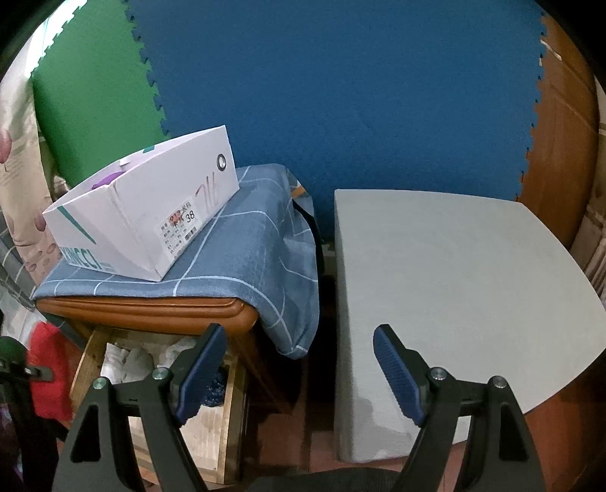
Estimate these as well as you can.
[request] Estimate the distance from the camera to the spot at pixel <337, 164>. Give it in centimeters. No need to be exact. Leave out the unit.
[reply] 49
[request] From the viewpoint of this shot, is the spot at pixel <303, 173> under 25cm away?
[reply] No.
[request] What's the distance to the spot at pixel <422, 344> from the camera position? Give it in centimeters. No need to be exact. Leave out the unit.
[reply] 17
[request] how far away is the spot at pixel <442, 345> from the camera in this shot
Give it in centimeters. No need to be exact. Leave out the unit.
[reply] 16
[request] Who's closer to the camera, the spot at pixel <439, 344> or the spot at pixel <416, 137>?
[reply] spot at pixel <439, 344>
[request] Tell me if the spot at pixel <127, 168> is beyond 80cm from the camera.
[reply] No.
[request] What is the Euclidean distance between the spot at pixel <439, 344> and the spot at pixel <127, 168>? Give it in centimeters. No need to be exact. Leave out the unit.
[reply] 59
